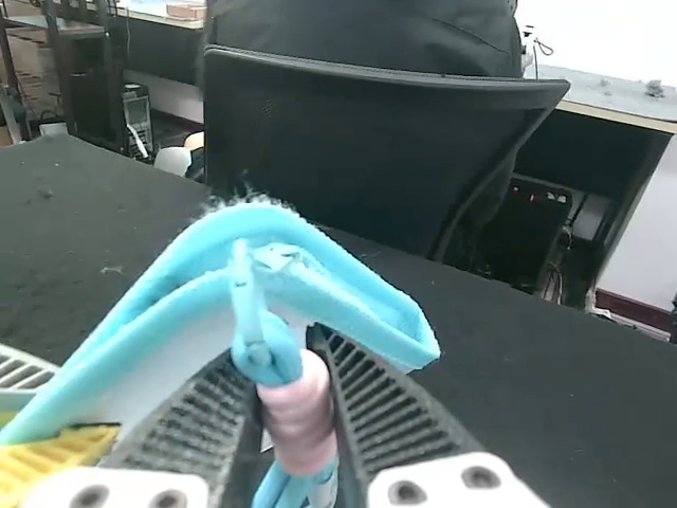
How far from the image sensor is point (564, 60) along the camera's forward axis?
1.449m

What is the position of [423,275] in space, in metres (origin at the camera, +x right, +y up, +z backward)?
(0.086, -0.023, -0.442)

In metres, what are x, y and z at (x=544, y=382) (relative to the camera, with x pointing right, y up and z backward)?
(0.156, -0.096, -0.351)

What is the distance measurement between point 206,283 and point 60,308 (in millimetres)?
307

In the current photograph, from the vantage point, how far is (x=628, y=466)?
0.302 meters

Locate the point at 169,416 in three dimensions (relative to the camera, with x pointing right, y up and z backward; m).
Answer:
(-0.031, -0.032, -0.092)

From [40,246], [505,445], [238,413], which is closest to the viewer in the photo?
[238,413]

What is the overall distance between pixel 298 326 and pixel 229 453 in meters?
0.051

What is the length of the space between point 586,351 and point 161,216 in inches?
15.95

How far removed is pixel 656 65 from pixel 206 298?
1.623 m

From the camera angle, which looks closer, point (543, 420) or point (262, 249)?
point (262, 249)

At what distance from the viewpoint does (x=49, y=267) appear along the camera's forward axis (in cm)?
40.8

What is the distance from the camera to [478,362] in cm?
36.1

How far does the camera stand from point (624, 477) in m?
0.295

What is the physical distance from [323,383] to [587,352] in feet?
1.120

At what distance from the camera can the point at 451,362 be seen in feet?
1.178

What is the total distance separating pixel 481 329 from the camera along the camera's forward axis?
39.1cm

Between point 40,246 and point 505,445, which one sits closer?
point 505,445

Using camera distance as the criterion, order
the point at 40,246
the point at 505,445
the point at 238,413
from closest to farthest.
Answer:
the point at 238,413
the point at 505,445
the point at 40,246

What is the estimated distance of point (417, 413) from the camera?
9.4 cm

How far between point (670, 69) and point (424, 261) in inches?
51.81

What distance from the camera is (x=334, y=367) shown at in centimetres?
11.1
